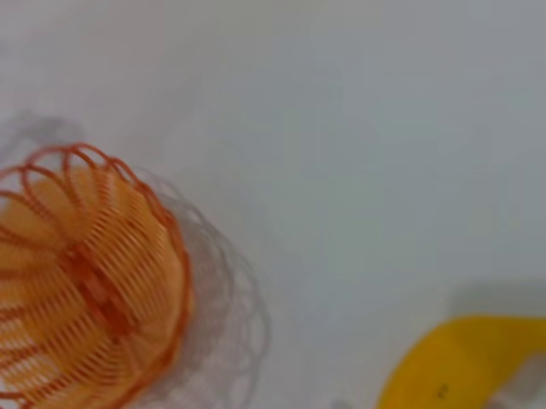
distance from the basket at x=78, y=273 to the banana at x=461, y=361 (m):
0.220
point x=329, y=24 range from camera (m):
0.376
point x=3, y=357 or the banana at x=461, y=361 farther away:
point x=3, y=357
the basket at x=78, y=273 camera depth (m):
0.311
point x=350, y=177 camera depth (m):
0.300
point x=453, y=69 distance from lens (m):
0.321
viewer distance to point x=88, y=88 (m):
0.415
